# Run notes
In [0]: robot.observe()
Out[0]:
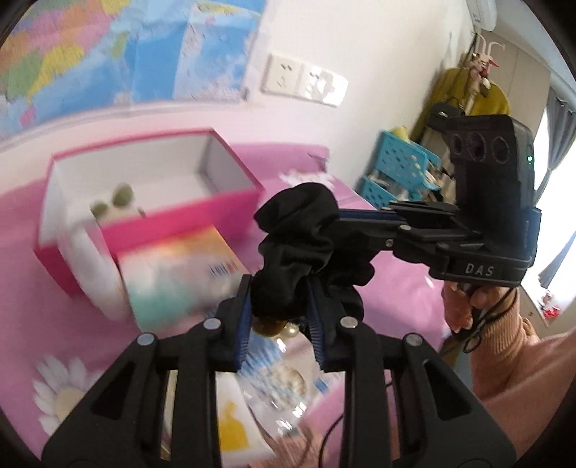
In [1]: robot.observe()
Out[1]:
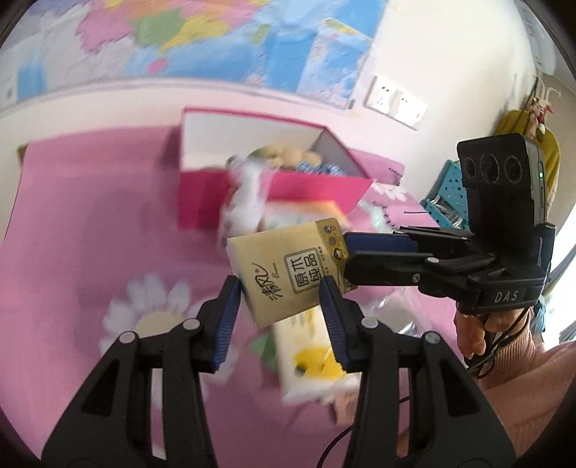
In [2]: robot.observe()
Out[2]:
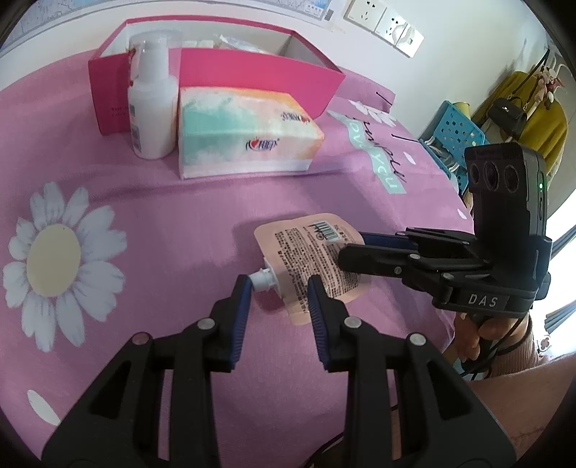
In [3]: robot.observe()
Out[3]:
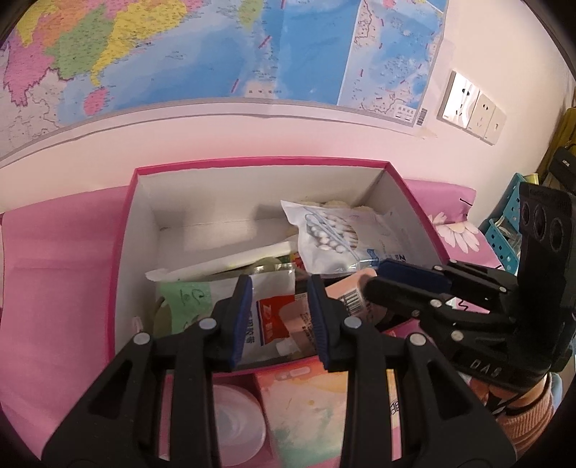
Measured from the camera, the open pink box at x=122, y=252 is 13.4 cm away.
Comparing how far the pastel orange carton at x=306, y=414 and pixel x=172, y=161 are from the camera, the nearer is the pastel orange carton at x=306, y=414.
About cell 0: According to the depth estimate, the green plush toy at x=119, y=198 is 21.4 cm from the camera.
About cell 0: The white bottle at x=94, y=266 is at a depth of 13.2 cm.
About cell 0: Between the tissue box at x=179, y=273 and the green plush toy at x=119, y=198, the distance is 12.7 cm.
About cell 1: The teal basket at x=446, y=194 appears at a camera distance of 75.2 cm.
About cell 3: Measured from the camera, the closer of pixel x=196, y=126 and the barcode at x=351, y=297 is the barcode at x=351, y=297.
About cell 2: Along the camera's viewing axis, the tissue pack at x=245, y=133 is 15.4 cm out.
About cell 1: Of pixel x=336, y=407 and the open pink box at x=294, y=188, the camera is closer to pixel x=336, y=407.
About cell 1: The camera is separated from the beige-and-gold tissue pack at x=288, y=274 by 10.9 cm.
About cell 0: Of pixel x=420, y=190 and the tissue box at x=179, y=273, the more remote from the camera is pixel x=420, y=190.
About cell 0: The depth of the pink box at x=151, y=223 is 19.2 cm.
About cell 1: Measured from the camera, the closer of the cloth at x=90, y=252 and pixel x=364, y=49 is the cloth at x=90, y=252.
